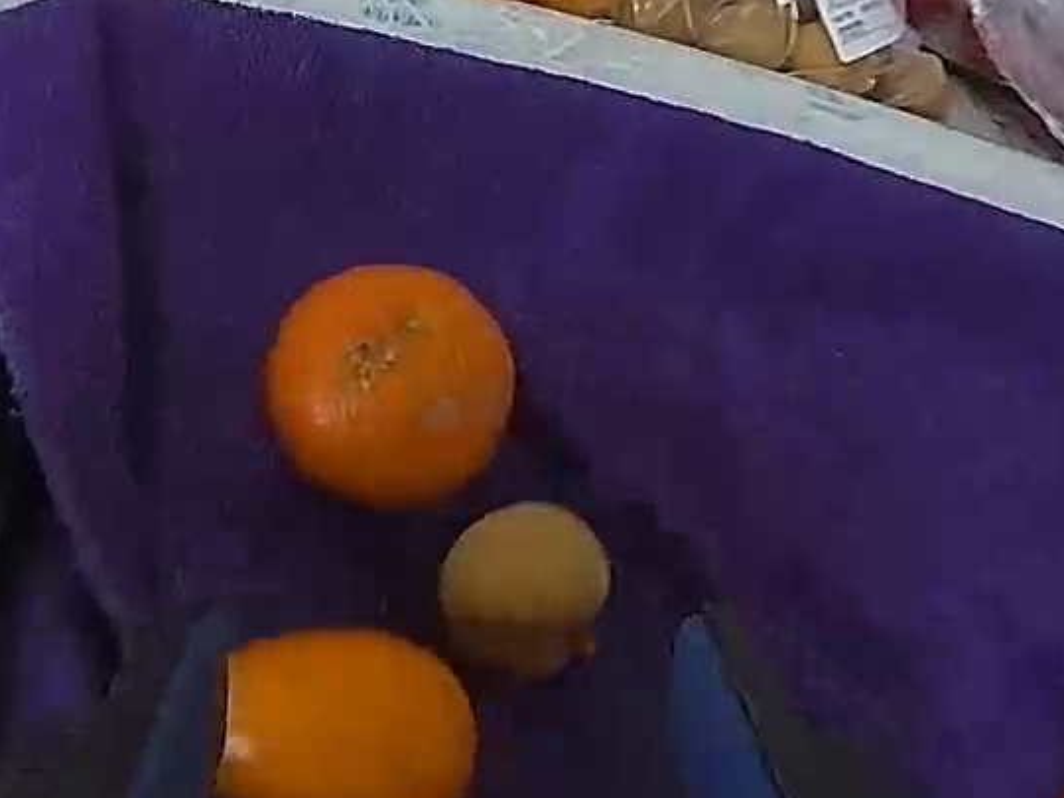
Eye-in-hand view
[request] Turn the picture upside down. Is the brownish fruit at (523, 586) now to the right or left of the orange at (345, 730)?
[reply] left
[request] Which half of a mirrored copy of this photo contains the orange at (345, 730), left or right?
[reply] right
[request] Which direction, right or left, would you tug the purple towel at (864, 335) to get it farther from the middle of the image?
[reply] right
